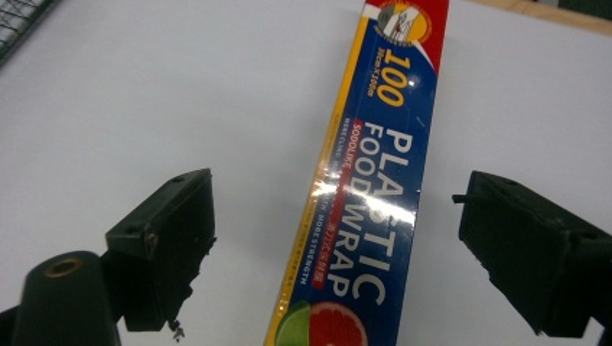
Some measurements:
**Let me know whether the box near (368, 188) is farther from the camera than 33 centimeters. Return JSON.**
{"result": false}

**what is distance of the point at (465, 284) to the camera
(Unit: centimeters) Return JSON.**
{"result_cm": 18.7}

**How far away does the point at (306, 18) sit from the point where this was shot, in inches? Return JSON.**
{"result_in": 10.1}

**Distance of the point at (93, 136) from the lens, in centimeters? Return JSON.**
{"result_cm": 21.3}

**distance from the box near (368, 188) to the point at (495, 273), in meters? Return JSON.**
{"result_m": 0.077}

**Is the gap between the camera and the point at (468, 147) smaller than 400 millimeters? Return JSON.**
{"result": true}

